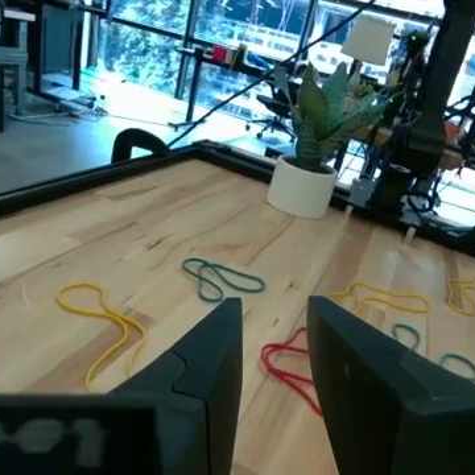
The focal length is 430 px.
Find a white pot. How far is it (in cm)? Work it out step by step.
Position in the image: (300, 190)
Endpoints: (271, 178), (330, 197)
Size in the image = √((330 - 271)² + (197 - 178)²) = 62 px
Actual size ≈ 9.8 cm
Depth = focal length × actual size / size in the image = 430 × 9.8 / 62 = 68.0 cm
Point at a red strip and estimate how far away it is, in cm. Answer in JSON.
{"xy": [285, 376], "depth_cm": 33.6}
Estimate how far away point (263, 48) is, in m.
3.801
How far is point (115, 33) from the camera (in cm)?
403.9
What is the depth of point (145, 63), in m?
4.069
